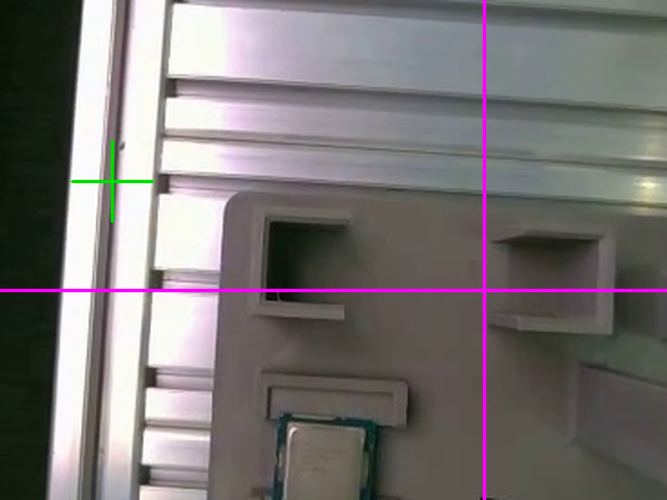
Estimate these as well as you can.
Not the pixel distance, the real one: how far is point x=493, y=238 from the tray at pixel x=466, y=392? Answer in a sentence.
In the real scene, point x=493, y=238 and the tray at pixel x=466, y=392 are separated by 6.3 centimeters, point to point.
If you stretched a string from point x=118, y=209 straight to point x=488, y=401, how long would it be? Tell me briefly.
The distance from point x=118, y=209 to point x=488, y=401 is 17.0 centimeters.
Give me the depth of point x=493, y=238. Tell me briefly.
The depth of point x=493, y=238 is 29.3 centimeters.
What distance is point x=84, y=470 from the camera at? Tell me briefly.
The distance between the lens and point x=84, y=470 is 28.8 centimeters.
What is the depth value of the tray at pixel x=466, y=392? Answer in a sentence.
In this image, the depth of the tray at pixel x=466, y=392 is roughly 29.1 centimeters.
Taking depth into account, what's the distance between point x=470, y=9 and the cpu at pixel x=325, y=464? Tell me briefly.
Straight-line distance, point x=470, y=9 to the cpu at pixel x=325, y=464: 19.4 centimeters.
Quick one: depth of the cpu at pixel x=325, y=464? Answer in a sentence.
From where the picture was taken, the cpu at pixel x=325, y=464 is about 27.3 centimeters away.
